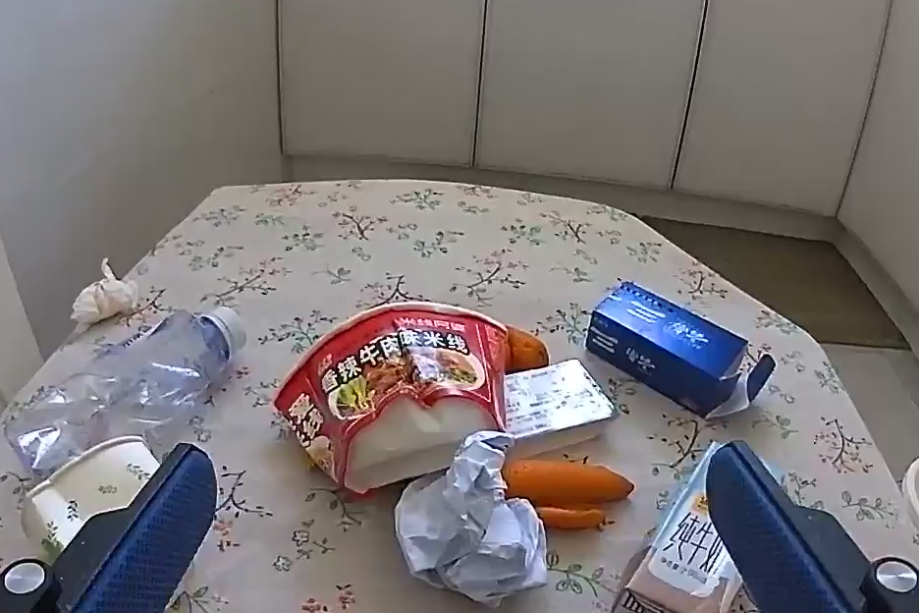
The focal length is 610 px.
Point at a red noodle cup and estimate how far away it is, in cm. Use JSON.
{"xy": [385, 397], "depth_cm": 29.3}
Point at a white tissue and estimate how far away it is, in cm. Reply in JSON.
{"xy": [477, 543], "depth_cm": 23.8}
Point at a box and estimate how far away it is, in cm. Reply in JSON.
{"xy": [647, 335], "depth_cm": 39.1}
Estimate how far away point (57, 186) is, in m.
0.535
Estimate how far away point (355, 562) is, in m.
0.280
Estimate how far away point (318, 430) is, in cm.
31.5
